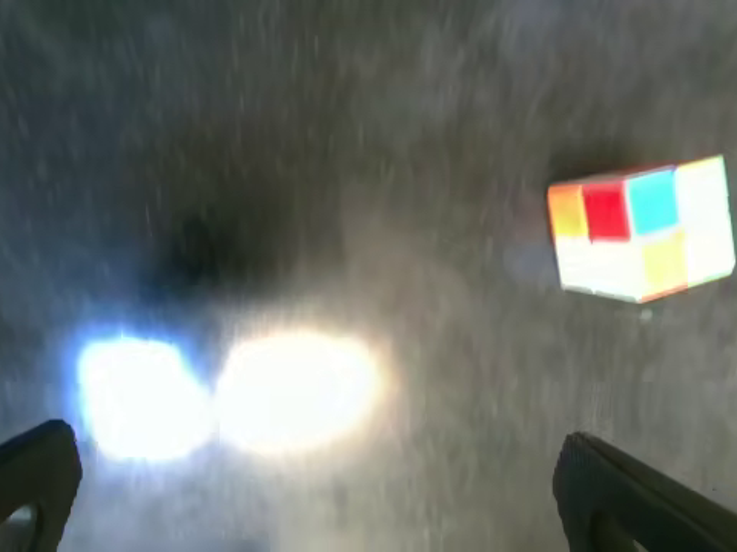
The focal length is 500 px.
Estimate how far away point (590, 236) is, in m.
0.229
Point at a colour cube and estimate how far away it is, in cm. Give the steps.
Position in the image: (642, 224)
Edges: (633, 171), (654, 298)
Size in pixels = √((654 − 633)² + (298 − 171)²) = 129 px
True size ≈ 5.5 cm
Distance = focal length × true size ÷ size in pixels = 500 × 5.5 ÷ 129 = 21.3 cm
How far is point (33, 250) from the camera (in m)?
0.206
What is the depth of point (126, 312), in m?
0.215
